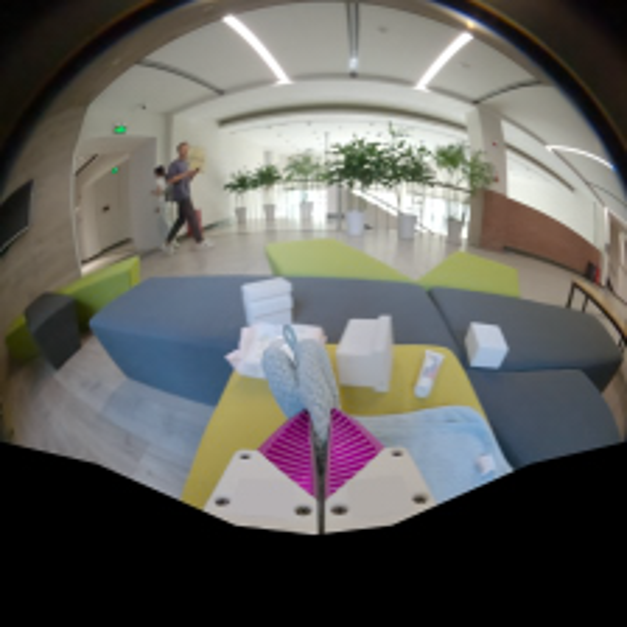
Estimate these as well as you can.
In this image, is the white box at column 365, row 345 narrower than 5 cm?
no
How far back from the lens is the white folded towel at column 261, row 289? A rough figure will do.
Depth: 57 cm.
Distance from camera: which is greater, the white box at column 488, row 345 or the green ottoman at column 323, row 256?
The green ottoman, I'd say.
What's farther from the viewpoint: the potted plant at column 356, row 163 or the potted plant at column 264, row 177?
The potted plant at column 264, row 177 is the more distant one.
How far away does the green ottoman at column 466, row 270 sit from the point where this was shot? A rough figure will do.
Roughly 108 cm.
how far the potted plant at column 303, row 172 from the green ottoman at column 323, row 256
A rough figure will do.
approx 544 cm
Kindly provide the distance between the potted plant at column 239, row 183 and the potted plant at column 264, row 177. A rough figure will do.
70 cm or so.
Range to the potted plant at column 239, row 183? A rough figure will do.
Close to 561 cm.
